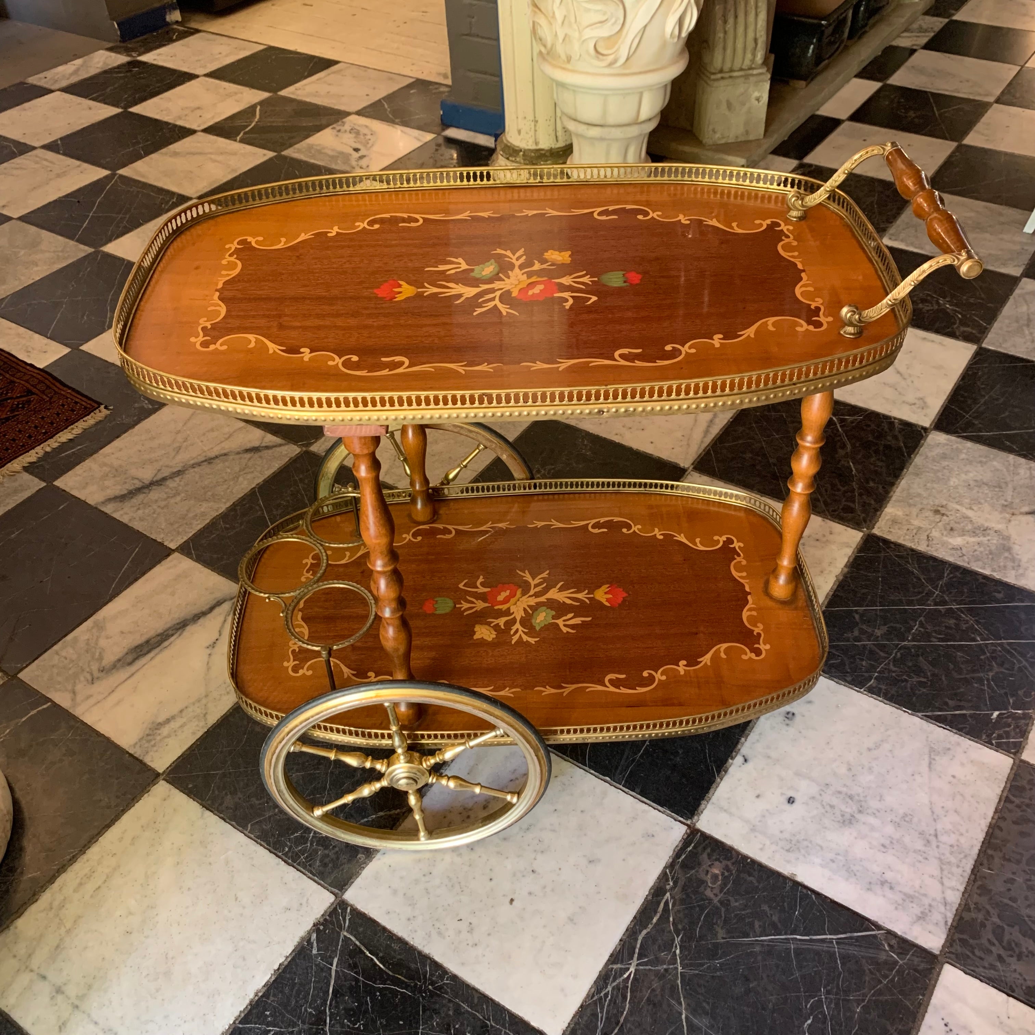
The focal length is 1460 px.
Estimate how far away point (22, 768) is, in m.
1.605
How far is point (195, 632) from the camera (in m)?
1.739
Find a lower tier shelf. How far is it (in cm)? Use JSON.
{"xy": [545, 613], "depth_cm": 156.7}
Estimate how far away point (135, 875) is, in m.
1.503
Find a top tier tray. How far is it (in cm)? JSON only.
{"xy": [506, 295], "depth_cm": 134.5}
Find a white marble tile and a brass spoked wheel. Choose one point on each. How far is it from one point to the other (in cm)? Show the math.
White marble tile: pixel (862, 805), depth: about 153.3 cm
Brass spoked wheel: pixel (413, 770), depth: about 143.3 cm
Offset in the image plane: about 46.8 cm
Depth offset = 153.3 - 143.3 = 10.0 cm
Distance = sqrt(offset in the image plane^2 + depth offset^2) = sqrt(46.8^2 + 10.0^2) = 47.9 cm
